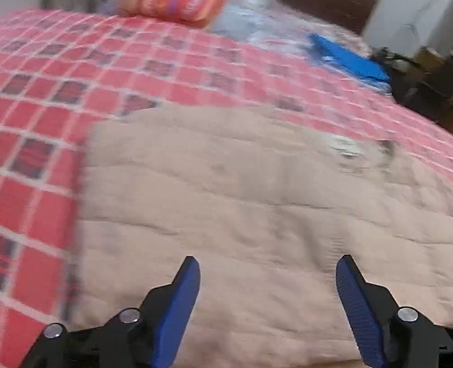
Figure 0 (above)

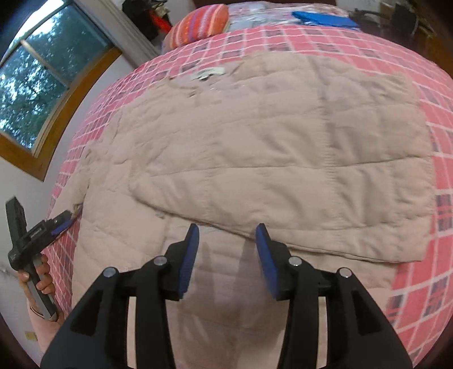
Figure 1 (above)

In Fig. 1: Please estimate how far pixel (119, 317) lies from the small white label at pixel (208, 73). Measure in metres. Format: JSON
{"value_m": 0.328}
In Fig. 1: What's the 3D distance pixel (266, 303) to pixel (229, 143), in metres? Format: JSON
{"value_m": 0.145}
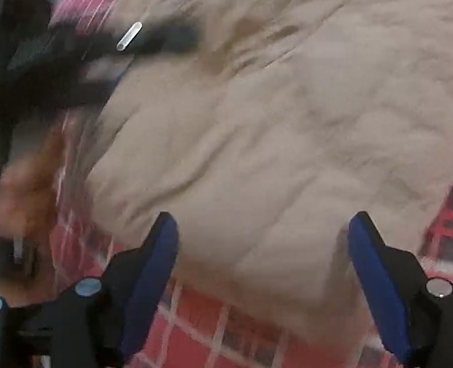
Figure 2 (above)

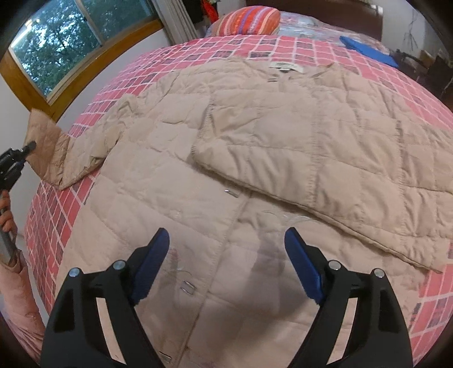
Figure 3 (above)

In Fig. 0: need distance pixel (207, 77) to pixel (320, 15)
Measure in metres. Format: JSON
{"value_m": 2.351}
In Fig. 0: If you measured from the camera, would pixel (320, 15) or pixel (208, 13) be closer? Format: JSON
{"value": "pixel (208, 13)"}
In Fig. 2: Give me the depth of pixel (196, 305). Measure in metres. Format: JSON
{"value_m": 0.261}
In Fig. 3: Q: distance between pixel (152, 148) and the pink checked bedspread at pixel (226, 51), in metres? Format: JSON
{"value_m": 0.359}
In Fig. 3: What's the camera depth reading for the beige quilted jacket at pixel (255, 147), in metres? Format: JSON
{"value_m": 0.160}
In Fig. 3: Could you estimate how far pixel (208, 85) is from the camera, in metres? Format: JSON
{"value_m": 0.250}
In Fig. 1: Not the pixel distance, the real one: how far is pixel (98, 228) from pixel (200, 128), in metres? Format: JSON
{"value_m": 0.223}
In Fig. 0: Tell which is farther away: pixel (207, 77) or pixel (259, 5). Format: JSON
{"value": "pixel (259, 5)"}
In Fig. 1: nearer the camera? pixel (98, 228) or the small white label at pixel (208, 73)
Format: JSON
{"value": "pixel (98, 228)"}
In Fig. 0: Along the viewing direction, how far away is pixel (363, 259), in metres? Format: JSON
{"value_m": 0.189}
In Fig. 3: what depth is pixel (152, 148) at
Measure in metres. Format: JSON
{"value_m": 0.214}
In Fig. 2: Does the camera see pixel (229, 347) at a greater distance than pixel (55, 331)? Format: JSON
{"value": true}
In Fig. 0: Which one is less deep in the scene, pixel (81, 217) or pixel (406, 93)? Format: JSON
{"value": "pixel (81, 217)"}
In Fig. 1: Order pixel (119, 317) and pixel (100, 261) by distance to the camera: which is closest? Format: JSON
{"value": "pixel (119, 317)"}
